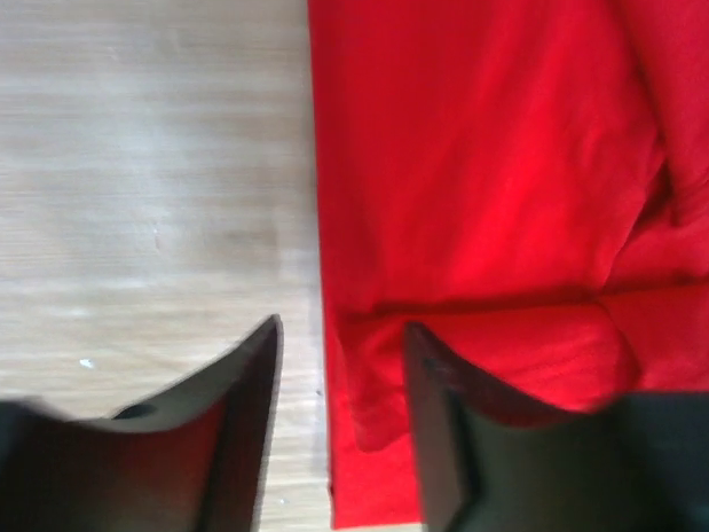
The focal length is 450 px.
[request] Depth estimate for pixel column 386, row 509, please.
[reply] It's about 22.2 cm away.
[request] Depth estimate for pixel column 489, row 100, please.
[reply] It's about 13.2 cm away.
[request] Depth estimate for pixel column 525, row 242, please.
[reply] It's about 16.1 cm away.
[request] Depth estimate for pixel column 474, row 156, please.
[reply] It's about 14.1 cm away.
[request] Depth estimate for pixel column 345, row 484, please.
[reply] It's about 21.3 cm away.
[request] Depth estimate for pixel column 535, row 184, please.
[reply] It's about 14.7 cm away.
